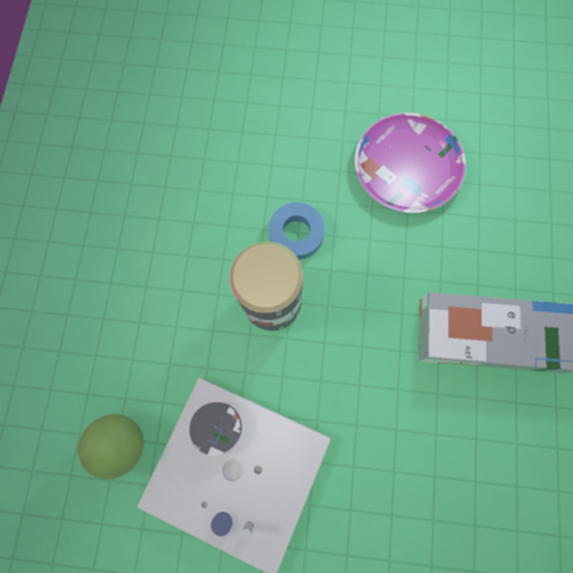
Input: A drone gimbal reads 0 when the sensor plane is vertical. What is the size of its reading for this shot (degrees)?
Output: 76
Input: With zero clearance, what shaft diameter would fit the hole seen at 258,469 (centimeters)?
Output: 0.9
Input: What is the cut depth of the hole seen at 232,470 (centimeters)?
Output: 0.8
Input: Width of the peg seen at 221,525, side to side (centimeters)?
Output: 2.1
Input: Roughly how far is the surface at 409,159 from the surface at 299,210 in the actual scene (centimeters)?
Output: 15.4
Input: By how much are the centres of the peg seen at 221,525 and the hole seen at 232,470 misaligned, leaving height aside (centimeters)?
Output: 5.0
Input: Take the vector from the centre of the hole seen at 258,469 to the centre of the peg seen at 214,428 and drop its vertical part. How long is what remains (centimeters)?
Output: 6.0
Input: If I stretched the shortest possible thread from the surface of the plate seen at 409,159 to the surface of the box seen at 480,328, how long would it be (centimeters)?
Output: 10.0
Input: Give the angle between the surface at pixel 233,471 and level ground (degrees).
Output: 0
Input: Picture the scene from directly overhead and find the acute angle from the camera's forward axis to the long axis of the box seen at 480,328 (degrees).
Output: 81
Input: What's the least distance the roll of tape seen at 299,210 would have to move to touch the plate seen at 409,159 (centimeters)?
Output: 6.2
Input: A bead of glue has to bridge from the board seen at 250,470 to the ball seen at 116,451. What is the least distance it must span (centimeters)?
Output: 1.9
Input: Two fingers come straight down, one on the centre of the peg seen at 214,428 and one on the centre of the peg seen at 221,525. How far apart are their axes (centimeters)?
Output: 9.2
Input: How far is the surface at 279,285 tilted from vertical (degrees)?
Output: 90
